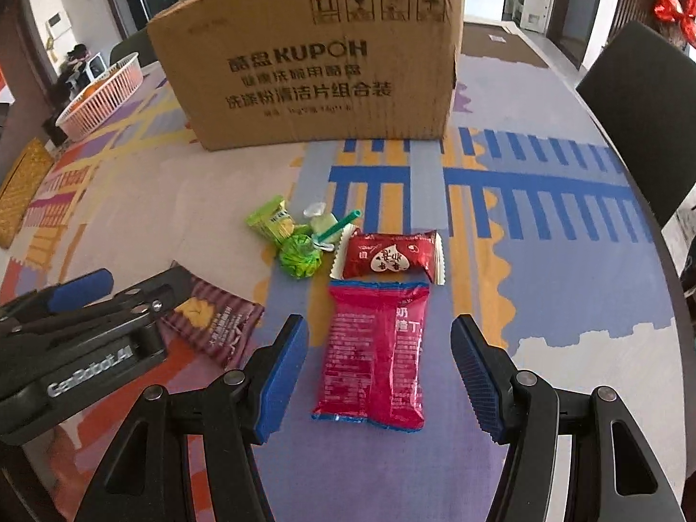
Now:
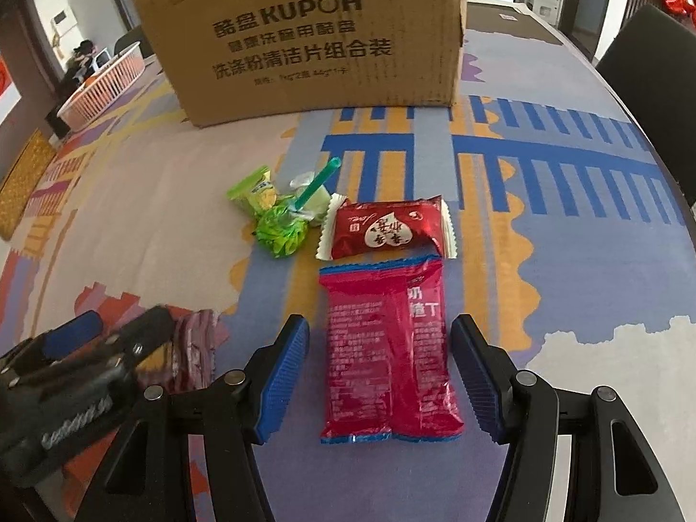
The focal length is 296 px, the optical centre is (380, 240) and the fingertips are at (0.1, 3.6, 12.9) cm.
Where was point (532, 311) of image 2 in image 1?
[509, 321]
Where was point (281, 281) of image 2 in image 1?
[301, 299]
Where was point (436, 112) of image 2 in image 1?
[429, 145]
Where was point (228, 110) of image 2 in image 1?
[238, 137]
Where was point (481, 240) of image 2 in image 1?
[467, 262]
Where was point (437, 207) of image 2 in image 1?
[432, 240]
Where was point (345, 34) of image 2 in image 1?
[350, 77]
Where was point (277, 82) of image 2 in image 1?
[286, 115]
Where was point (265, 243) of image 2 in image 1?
[288, 267]
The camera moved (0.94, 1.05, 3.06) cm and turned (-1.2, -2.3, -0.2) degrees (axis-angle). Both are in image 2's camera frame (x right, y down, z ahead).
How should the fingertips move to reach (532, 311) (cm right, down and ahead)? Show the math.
Match in image 1: (509, 321)
Lens distortion: too large to triangulate
Depth ≈ 12.4 cm
Right of the camera ≈ 7.2 cm
Down from the camera ≈ 3.4 cm
Offset = (right, down, depth) - fingertips = (7.2, 3.4, 12.4) - (0.1, 3.6, 12.9) = (7.1, -0.2, -0.5) cm
Between the fingers? no
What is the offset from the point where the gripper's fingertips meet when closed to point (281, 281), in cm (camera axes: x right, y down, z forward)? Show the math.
Match in image 1: (301, 299)
Lens distortion: small
Corrected for the turn = (301, 299) rotated by (1.2, 2.3, 0.2) degrees = (314, 292)
Parallax in x = 314 - 281 = 33 px
Pixels from centre = 314 - 380 = -66 px
Depth = (focal length · move right - pixels from centre · move ahead) / parallax = (296 · 0.94 - (-66) · 3.06) / 33 = (278.24 - (-201.96)) / 33 = 480.2 / 33 = 14.6 cm
Right of the camera ≈ -5.0 cm
Down from the camera ≈ 2.1 cm
Offset = (right, down, depth) - fingertips = (-5.0, 2.1, 14.6) - (0.1, 3.6, 12.9) = (-5.1, -1.5, 1.7) cm
Between the fingers? no
